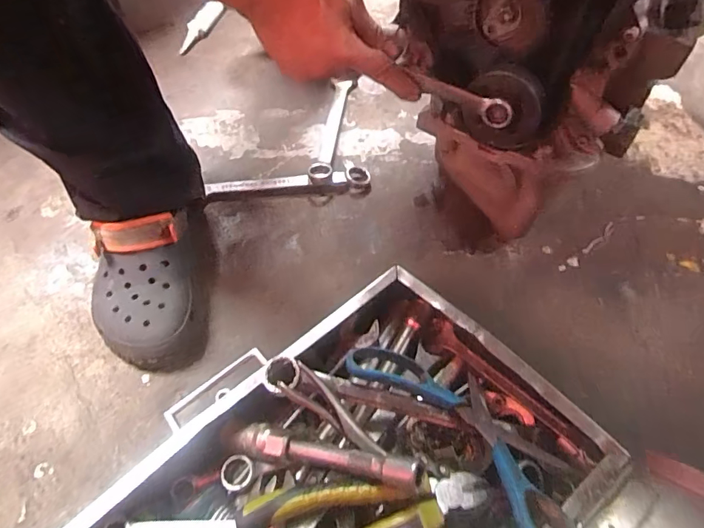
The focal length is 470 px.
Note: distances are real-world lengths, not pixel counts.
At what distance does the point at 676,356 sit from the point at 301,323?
16.30 inches

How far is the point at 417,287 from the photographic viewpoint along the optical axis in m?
0.439

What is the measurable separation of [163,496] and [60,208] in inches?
17.42

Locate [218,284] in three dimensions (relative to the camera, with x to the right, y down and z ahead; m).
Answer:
(-0.161, 0.025, 0.570)

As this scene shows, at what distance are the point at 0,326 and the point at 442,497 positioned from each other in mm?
519

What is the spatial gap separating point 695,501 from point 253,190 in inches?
22.04

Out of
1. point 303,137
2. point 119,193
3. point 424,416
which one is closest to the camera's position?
point 424,416

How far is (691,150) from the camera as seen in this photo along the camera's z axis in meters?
0.693

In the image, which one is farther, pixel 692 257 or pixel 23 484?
pixel 692 257

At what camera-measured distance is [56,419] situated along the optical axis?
476 mm

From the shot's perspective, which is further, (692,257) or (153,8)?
(153,8)

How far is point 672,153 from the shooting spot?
68.9cm

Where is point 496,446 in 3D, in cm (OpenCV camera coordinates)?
(10.9, 13.9, 35.6)

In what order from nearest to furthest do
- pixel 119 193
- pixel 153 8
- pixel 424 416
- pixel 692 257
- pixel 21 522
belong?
pixel 424 416 < pixel 21 522 < pixel 119 193 < pixel 692 257 < pixel 153 8

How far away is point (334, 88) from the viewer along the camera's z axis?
0.796m

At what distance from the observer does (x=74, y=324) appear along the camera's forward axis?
538 mm

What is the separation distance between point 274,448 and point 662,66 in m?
0.454

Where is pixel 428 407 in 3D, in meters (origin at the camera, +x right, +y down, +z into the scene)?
(0.062, 0.117, 0.382)

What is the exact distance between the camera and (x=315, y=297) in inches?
21.92

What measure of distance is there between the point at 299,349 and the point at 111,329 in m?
0.221

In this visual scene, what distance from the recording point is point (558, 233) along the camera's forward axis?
0.605 metres

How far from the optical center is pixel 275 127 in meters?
0.735
